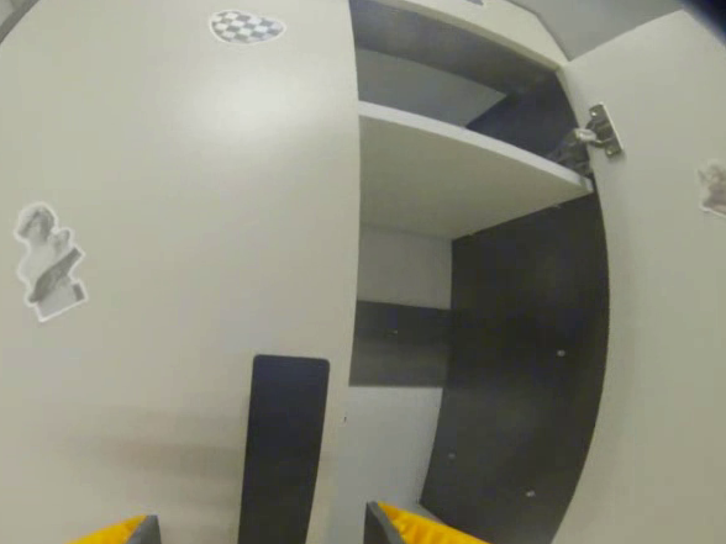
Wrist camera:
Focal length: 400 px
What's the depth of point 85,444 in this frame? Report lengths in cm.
approx. 12.5 cm
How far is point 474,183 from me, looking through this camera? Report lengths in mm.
approx. 346 mm
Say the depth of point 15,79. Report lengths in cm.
approx. 14.2 cm
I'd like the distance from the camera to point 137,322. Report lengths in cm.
approx. 14.7 cm
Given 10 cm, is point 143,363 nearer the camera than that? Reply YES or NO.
NO
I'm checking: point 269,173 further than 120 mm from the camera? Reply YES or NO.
YES
